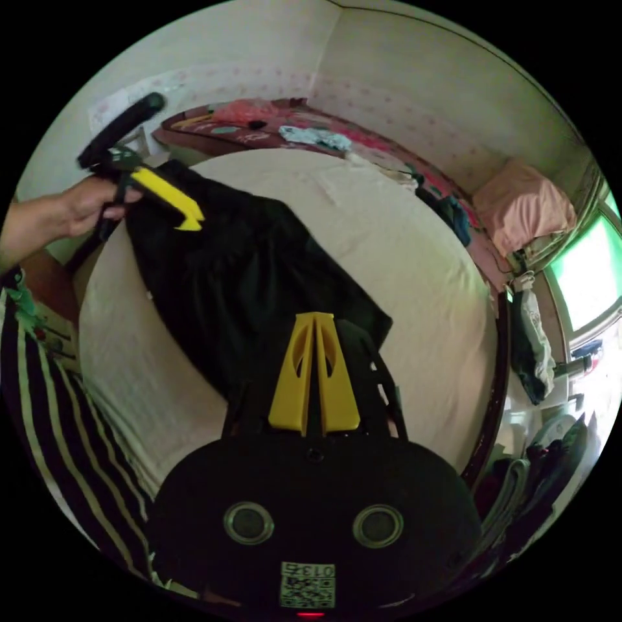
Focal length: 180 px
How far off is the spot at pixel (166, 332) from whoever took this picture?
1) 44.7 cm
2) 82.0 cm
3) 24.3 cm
3)
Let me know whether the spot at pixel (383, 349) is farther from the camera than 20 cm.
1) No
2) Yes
2)
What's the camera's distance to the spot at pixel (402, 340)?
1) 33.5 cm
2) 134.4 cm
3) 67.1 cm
1)
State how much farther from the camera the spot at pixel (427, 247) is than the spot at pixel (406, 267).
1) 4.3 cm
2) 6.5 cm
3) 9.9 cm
2)
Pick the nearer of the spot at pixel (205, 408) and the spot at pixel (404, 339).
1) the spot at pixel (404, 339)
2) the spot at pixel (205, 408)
2)
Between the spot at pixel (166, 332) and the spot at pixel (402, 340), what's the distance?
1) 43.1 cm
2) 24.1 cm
1)
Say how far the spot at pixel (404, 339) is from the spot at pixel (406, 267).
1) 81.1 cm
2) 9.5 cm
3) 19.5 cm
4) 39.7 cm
3)
